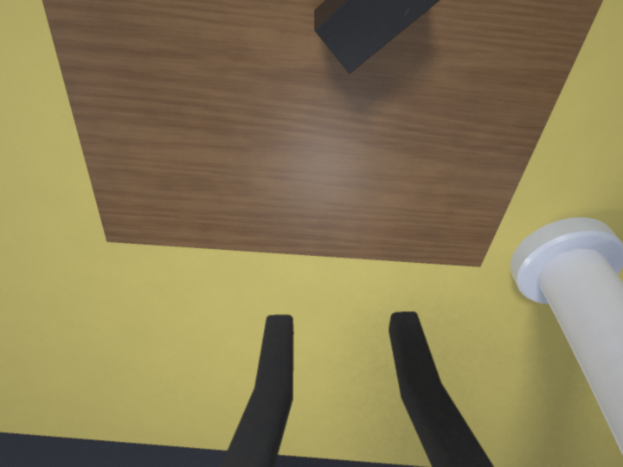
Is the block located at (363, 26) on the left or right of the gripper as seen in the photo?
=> right
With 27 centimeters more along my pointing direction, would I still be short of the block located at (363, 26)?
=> nope
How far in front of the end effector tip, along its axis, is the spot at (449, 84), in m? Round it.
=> 0.21 meters
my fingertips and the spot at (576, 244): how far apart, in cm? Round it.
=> 31 centimeters
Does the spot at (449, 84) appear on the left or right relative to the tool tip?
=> right
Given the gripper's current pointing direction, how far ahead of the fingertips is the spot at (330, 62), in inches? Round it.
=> 8 inches
